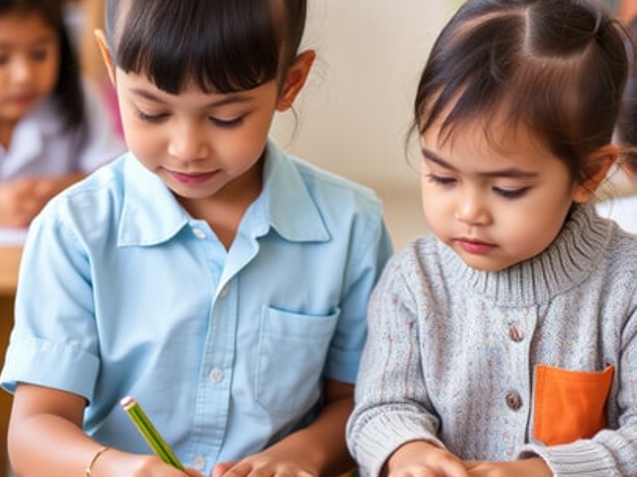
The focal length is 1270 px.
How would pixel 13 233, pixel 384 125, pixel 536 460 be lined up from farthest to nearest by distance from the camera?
pixel 384 125 > pixel 13 233 > pixel 536 460

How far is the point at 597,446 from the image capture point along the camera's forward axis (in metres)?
1.20

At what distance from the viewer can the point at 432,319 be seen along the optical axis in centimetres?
131

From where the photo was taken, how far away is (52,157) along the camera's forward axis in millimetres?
3038

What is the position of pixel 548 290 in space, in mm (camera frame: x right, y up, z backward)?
(236, -53, -1288)

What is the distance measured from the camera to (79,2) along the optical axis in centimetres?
397

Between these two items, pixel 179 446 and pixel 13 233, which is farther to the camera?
pixel 13 233

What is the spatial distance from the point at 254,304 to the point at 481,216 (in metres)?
0.29

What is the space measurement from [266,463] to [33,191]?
144cm

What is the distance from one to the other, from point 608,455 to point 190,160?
19.8 inches

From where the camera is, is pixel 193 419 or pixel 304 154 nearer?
pixel 193 419

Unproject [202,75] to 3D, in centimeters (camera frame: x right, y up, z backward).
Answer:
(-11, 16, -125)

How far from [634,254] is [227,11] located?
483mm

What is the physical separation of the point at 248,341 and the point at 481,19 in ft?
1.39

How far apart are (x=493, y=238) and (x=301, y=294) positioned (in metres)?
0.26

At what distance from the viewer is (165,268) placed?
1371 millimetres

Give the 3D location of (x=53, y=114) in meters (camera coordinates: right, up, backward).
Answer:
(-0.62, 0.29, -3.03)

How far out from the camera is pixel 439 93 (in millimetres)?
1250

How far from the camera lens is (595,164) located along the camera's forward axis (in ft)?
4.16

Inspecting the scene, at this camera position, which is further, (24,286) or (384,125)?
(384,125)

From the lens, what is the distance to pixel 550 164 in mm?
1235

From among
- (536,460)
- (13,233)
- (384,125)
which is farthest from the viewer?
(384,125)

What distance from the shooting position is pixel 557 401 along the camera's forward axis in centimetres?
127
